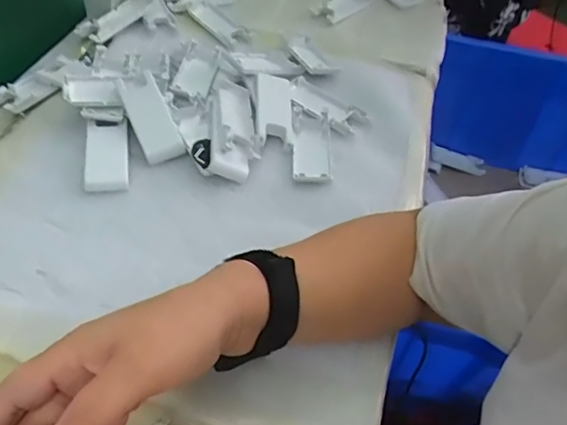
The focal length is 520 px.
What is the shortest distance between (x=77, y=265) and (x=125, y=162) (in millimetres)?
113

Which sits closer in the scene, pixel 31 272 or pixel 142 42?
pixel 31 272

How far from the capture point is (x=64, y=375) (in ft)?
0.843

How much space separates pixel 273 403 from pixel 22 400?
170mm

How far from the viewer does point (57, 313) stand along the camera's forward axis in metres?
0.394

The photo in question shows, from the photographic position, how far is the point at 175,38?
609mm

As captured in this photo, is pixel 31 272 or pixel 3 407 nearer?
pixel 3 407

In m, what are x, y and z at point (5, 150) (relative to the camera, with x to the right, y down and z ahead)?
(-0.257, -0.058, 0.479)

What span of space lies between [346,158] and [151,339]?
1.037 feet

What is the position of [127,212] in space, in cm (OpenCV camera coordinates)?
(-13.8, 0.0, 45.7)

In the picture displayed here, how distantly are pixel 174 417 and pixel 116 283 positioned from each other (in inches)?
4.70

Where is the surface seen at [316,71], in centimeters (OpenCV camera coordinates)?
(3.8, -16.2, 59.3)

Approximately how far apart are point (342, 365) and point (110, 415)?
0.190m

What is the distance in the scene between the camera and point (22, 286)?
403 mm

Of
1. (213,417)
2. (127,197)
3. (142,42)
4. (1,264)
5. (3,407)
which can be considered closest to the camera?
(3,407)

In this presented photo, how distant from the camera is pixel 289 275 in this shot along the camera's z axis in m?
0.317

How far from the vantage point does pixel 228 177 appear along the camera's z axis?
48.8cm

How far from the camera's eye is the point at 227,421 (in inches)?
13.99

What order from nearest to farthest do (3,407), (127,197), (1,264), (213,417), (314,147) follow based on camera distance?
(3,407) → (213,417) → (1,264) → (127,197) → (314,147)

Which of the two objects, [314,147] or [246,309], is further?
[314,147]

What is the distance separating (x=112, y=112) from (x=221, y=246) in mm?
177

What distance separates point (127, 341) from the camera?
25.2cm

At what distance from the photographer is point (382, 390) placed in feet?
1.216
